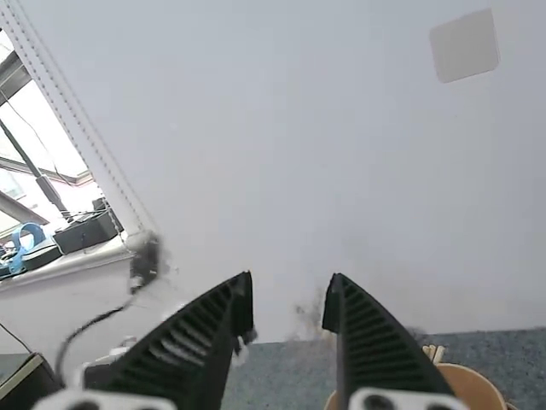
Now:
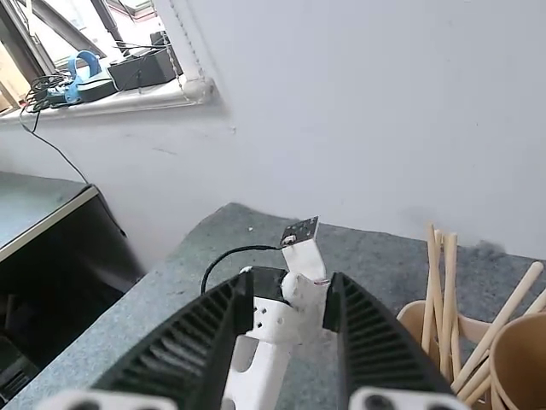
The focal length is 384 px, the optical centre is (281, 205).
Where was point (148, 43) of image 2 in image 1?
[91, 209]
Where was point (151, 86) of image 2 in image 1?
[95, 245]
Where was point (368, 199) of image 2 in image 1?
[304, 310]
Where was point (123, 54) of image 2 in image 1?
[67, 221]
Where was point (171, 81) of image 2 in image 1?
[114, 238]
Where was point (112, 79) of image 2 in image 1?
[57, 245]
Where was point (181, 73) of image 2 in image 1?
[122, 229]
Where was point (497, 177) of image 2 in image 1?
[396, 270]
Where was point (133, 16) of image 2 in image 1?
[74, 184]
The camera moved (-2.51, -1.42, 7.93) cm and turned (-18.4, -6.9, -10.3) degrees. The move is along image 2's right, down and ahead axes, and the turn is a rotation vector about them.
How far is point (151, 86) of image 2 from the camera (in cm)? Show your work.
In image 1: (95, 245)
Lens distortion: small
Corrected for the turn = (95, 245) rotated by (18.4, 6.9, 10.3) degrees = (152, 92)
Disparity in y = 92 − 86 = 6 px, too small to triangulate
Depth ≈ 68.7 cm
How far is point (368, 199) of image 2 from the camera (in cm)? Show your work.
In image 1: (304, 310)
Lens distortion: small
Corrected for the turn = (304, 310) rotated by (18.4, 6.9, 10.3) degrees = (342, 192)
Disparity in x = 342 − 368 = -26 px
Pixels from centre = 342 − 281 = 61 px
Depth = (focal length × move right − pixels from centre × move ahead) ÷ disparity = (384 × (-2.51) − 61 × 7.93) ÷ (-26) = (-963.84 − 483.73) ÷ (-26) = -1447.57 ÷ (-26) = 55.7 cm
